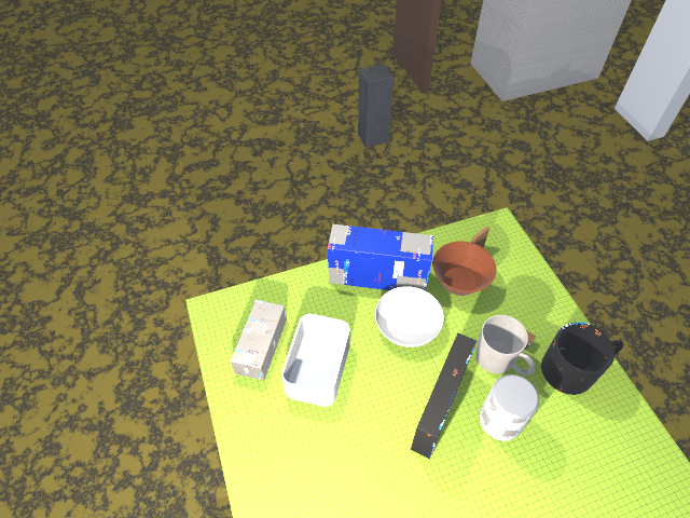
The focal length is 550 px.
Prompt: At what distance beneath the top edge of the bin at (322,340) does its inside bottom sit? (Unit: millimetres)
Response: 60 mm

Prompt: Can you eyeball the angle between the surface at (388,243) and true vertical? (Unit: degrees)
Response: 90 degrees

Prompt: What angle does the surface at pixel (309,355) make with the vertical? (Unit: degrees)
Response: 90 degrees

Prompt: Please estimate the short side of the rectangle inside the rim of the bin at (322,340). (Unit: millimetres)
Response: 87 mm

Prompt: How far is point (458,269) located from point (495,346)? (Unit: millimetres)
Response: 186 mm

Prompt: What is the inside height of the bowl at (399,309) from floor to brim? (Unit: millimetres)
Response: 29 mm

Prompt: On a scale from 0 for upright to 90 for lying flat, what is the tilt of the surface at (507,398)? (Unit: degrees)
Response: 90 degrees

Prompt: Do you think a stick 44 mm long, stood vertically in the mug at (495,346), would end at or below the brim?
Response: yes

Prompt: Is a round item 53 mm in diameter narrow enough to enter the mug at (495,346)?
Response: yes

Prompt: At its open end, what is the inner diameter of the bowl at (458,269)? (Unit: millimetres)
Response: 118 mm

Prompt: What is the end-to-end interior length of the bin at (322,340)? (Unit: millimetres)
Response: 136 mm

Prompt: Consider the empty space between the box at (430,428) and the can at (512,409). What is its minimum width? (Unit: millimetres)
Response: 49 mm

